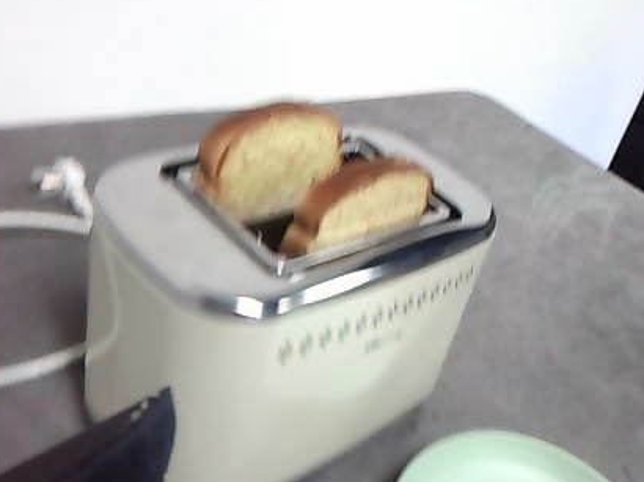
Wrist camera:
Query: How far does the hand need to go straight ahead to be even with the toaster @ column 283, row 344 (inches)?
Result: Approx. 8.8 in.
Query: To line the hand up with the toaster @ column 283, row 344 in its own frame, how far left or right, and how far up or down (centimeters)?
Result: Move the gripper 7.1 cm left and 9.9 cm down.
